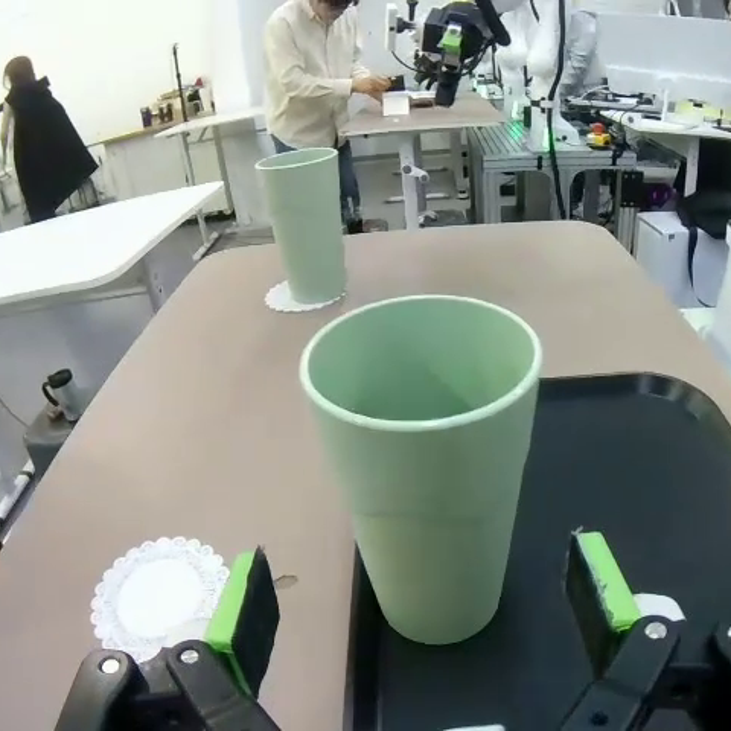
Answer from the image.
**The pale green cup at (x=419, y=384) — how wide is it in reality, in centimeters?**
7.0 centimeters.

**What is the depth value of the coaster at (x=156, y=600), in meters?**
0.290 meters.

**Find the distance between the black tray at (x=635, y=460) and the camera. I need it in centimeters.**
35.7 centimeters.

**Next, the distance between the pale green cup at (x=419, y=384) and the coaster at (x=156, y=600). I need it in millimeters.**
213 millimeters.

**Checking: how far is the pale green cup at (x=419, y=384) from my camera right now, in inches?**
9.8 inches.

